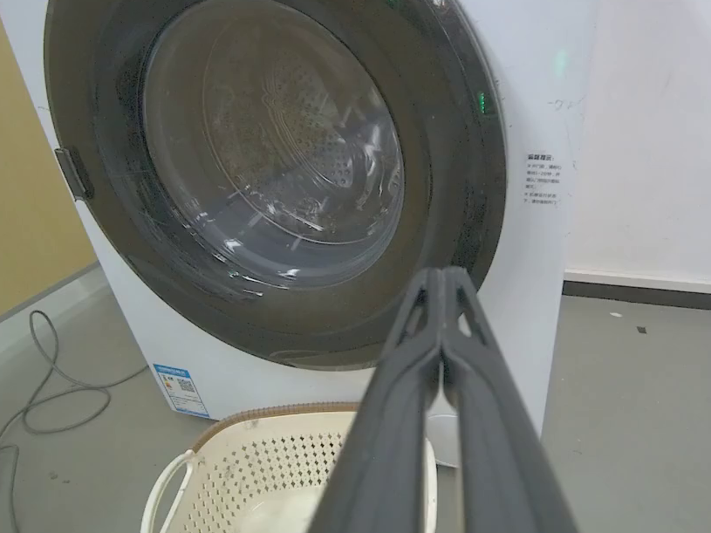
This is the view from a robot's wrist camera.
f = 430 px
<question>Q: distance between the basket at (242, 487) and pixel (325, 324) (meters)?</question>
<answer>0.294 meters</answer>
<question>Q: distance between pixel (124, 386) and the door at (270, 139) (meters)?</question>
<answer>0.677 meters</answer>
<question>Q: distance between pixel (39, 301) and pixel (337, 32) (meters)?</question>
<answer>1.126 meters</answer>
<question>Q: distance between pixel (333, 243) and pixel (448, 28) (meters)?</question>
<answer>0.289 meters</answer>
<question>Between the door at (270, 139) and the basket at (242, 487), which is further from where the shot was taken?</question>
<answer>the basket</answer>
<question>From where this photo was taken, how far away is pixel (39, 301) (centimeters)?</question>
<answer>115.6 centimeters</answer>
